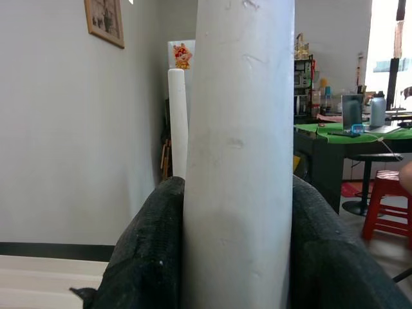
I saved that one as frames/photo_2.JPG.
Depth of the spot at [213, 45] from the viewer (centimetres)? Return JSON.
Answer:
{"value_cm": 6.6}
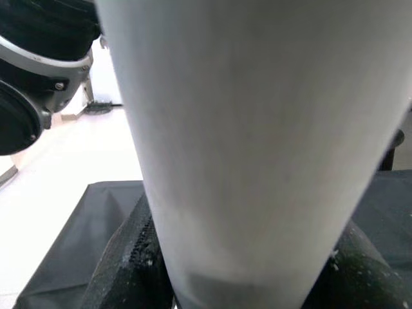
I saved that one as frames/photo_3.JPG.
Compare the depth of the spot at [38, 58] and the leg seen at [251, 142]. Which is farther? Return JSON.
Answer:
{"value": "spot at [38, 58]"}
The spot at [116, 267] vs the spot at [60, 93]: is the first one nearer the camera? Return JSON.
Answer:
{"value": true}
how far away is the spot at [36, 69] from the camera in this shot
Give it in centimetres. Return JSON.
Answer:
{"value_cm": 16.8}
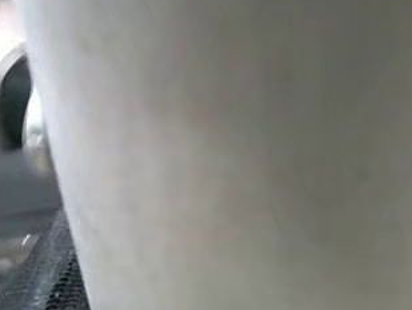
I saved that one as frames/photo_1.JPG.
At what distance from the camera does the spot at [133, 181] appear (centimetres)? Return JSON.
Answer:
{"value_cm": 5.3}
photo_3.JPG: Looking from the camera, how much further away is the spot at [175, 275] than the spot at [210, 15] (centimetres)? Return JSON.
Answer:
{"value_cm": 2.4}
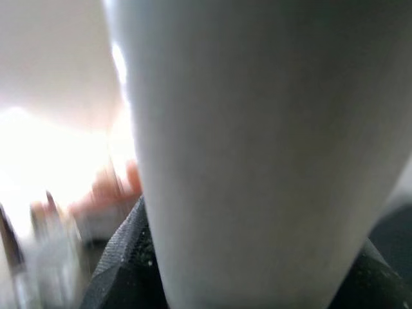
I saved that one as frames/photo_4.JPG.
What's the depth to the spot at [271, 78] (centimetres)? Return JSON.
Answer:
{"value_cm": 3.9}
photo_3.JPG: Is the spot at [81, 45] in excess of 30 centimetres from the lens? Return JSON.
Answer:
{"value": false}
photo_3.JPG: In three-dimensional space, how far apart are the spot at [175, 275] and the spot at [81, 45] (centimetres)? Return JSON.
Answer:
{"value_cm": 17.5}
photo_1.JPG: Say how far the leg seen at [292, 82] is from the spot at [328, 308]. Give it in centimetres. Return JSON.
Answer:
{"value_cm": 2.6}
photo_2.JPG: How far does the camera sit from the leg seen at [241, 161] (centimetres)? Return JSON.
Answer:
{"value_cm": 6.1}
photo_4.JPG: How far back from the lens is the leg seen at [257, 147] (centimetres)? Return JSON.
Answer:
{"value_cm": 4.4}
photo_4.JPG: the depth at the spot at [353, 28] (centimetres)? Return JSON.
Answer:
{"value_cm": 3.6}
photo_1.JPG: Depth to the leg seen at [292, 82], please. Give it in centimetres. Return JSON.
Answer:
{"value_cm": 4.3}
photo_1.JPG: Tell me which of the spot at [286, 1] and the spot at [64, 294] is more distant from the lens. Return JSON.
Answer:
{"value": "spot at [64, 294]"}
